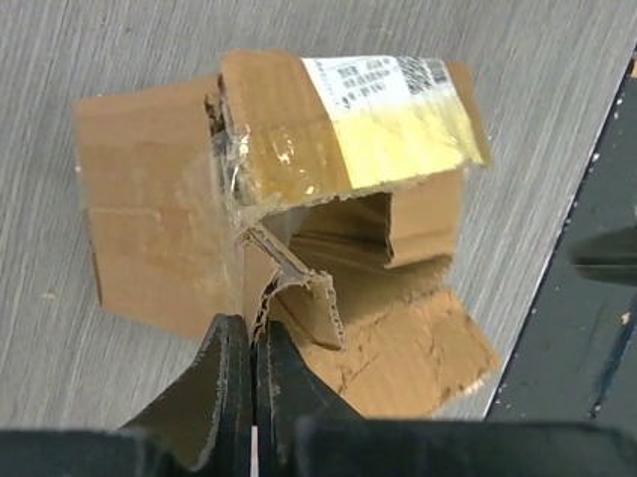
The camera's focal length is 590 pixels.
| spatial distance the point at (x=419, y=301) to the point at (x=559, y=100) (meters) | 0.157 |
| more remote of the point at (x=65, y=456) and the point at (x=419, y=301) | point at (x=419, y=301) |
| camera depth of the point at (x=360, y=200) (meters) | 0.238 |
